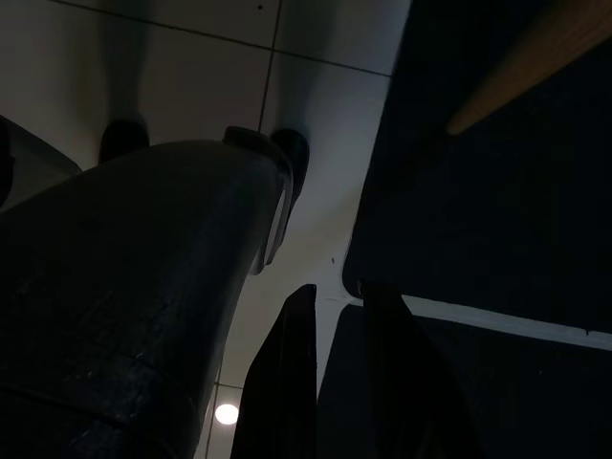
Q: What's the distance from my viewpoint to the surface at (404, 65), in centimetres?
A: 54.5 cm
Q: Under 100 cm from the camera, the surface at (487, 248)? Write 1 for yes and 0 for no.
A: 1
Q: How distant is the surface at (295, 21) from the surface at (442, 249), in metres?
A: 0.406 m
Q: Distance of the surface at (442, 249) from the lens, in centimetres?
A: 62.3 cm
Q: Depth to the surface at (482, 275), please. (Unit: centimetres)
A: 63.6 cm
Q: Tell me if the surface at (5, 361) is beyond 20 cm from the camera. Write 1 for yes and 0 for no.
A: 0
